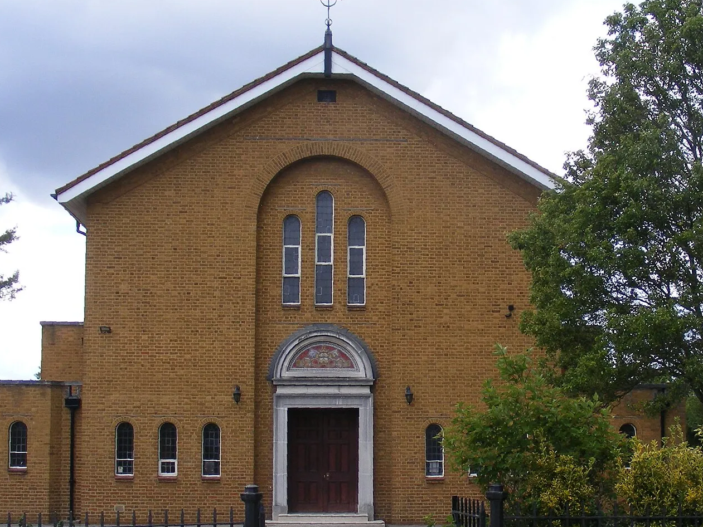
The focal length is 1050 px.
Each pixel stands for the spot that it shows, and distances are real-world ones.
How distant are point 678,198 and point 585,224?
1.50m

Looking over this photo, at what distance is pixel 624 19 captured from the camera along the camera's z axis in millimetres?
18022

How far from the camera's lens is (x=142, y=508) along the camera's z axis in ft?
74.8

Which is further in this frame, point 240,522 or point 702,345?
point 702,345

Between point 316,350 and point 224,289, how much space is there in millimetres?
2419

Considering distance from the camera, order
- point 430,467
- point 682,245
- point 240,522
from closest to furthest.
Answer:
point 240,522 → point 682,245 → point 430,467

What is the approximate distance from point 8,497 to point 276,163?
9.27m

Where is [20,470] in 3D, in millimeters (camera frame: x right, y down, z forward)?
(-7089, 4456, 22918)

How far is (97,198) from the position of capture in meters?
23.6

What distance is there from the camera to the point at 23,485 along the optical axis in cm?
2287

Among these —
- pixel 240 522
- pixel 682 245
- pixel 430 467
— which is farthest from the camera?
pixel 430 467

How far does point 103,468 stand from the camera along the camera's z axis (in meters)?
22.9

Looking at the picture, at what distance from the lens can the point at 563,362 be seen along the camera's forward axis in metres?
17.6

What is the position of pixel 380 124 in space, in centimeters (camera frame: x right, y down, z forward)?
(66, -312, 2388)

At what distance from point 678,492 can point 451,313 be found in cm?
1448

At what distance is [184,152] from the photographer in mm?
23852

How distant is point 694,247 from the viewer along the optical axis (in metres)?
16.1

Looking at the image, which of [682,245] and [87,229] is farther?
[87,229]

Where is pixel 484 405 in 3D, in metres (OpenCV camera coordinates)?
(2.78, 2.98, 21.89)

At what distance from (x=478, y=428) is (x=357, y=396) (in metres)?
14.3

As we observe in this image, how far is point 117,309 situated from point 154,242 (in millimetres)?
1663

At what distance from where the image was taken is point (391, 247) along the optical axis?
23.6 metres

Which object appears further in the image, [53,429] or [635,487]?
[53,429]
